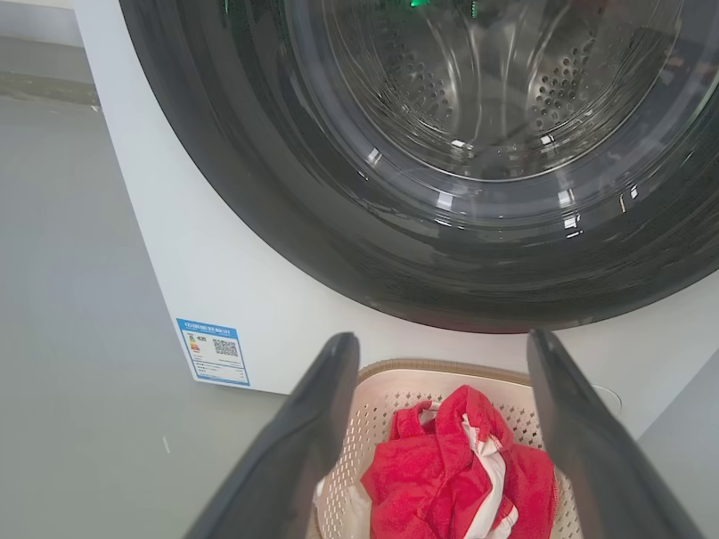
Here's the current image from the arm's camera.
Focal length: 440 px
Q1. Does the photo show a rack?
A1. No.

